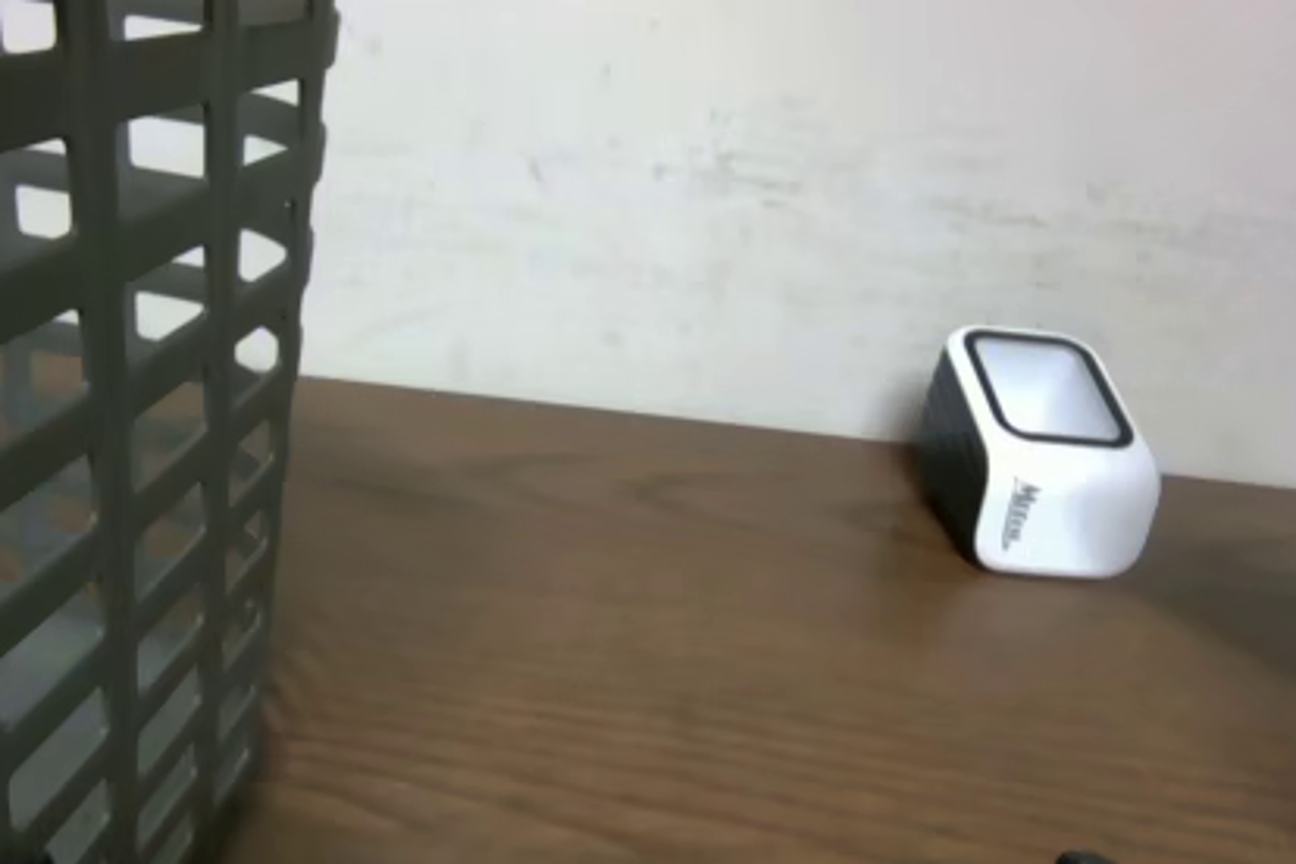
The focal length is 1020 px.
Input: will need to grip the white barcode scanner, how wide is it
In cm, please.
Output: approx. 11.9 cm
